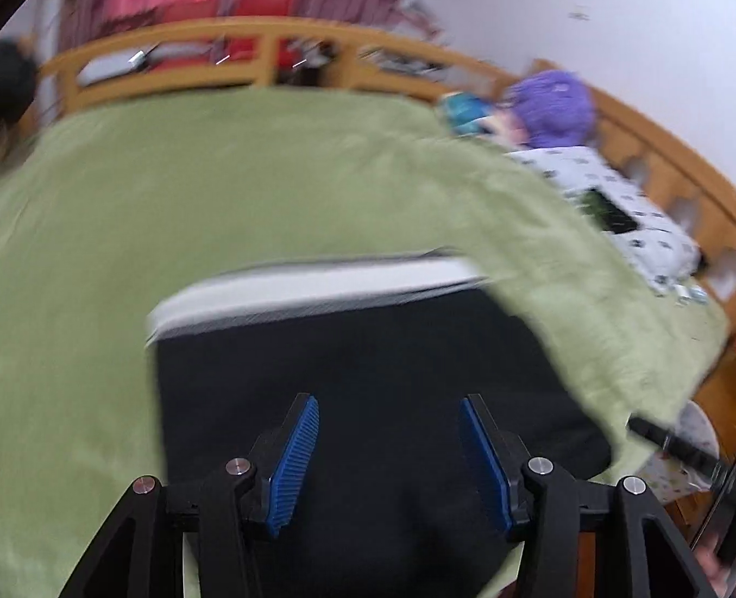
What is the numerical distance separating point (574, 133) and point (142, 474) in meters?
1.461

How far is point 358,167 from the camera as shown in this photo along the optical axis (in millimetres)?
608

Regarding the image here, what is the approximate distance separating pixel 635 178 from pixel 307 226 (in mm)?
1199

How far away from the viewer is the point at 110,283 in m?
0.307

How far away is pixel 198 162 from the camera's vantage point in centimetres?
52.3

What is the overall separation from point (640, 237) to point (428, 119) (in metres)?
0.745

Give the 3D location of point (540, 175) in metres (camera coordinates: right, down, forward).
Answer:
(0.532, -0.396, 0.898)

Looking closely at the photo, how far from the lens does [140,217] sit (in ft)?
1.296

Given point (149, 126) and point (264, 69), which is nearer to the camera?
point (149, 126)

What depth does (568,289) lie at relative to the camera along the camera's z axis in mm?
481

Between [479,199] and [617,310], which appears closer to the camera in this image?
[617,310]

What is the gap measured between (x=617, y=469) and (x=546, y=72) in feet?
4.491

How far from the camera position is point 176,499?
2.47 inches

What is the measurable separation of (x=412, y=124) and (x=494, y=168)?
282 mm

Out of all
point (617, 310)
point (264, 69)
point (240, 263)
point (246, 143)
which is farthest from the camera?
point (264, 69)

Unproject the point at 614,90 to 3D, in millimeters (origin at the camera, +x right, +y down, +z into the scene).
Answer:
(968, -871, 878)

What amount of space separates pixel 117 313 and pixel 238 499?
325 millimetres

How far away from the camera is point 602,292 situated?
51.0cm

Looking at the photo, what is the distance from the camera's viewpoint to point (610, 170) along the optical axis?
0.916 metres

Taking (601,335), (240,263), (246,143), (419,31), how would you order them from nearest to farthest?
(240,263)
(601,335)
(246,143)
(419,31)

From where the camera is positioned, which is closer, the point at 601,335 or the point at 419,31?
the point at 601,335

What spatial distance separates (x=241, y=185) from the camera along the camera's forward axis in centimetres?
49.0

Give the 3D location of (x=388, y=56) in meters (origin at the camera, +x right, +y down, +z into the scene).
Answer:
(0.096, -1.480, 1.644)
